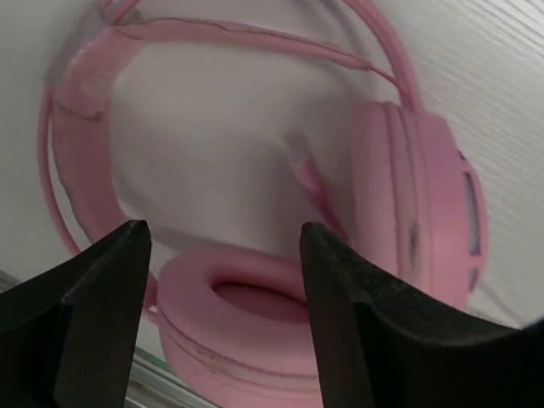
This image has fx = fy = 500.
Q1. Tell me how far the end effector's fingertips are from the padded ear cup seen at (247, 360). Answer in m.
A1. ~0.071 m.

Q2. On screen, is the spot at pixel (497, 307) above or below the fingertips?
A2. Below.

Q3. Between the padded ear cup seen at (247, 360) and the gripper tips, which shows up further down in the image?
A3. The padded ear cup seen at (247, 360).

